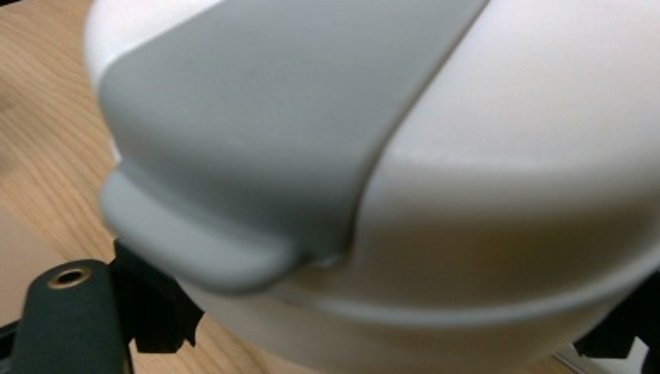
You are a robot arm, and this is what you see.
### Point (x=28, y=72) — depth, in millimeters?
297 mm

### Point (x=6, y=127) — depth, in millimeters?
252 mm

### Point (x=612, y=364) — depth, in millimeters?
119 mm

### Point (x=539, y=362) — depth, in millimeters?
145 mm

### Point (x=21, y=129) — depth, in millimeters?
250 mm

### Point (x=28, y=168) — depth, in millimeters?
225 mm

